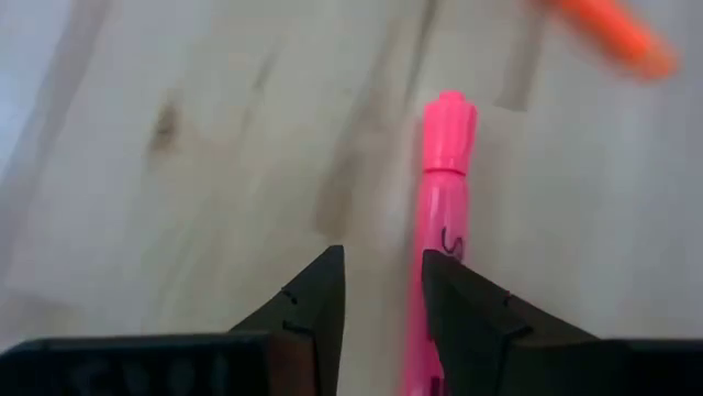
Prompt: Would moving the orange marker seen at [604, 17] a bit to the right, as the camera sees it, bring it sideways closer to the pink marker seen at [450, 111]?
Response: No.

Prompt: Looking from the camera, on which side of the pink marker seen at [450, 111] would you find the orange marker seen at [604, 17], right or left?
Response: Right.

Prompt: In standard image coordinates, where y grows downward, which of the orange marker seen at [604, 17] or the pink marker seen at [450, 111] has the larger y value?
Response: The pink marker.

